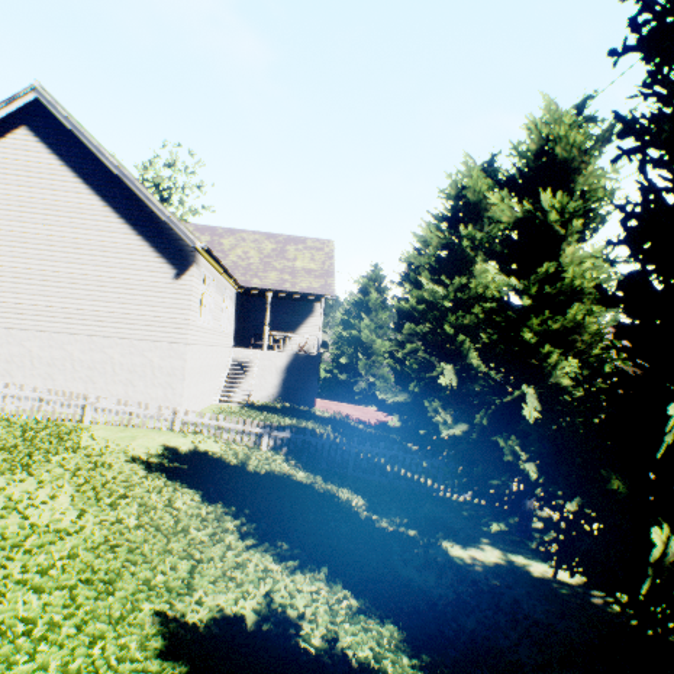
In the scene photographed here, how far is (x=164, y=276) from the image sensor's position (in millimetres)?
16190

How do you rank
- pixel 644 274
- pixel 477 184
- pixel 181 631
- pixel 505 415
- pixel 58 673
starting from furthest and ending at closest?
pixel 477 184
pixel 505 415
pixel 644 274
pixel 181 631
pixel 58 673

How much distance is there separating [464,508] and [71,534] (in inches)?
393

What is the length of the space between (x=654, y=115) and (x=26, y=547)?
10297mm

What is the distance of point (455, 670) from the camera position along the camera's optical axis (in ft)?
18.2

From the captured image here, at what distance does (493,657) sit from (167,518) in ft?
18.1

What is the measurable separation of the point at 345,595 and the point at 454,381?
985 cm

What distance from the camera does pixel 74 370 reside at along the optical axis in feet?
52.0

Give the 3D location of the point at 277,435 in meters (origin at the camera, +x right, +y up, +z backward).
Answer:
(-1.84, -3.17, -14.68)

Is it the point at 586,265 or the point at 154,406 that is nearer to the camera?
the point at 586,265

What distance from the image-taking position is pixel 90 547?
6.49 metres

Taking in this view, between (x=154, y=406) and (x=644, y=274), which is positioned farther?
(x=154, y=406)

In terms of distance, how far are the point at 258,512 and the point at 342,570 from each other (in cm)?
226

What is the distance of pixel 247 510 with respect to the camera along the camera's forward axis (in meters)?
8.82

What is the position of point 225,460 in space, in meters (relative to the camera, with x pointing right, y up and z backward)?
(-2.96, -3.34, -12.41)

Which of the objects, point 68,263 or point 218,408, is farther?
point 218,408

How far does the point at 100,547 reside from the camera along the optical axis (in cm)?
647

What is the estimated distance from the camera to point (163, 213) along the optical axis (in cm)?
1575

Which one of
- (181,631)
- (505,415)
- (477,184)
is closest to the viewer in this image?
(181,631)

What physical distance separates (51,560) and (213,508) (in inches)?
120

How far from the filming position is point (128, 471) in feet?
32.6

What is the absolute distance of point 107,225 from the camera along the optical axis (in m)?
16.1

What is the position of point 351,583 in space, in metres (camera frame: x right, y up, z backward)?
(0.24, -3.81, -6.94)
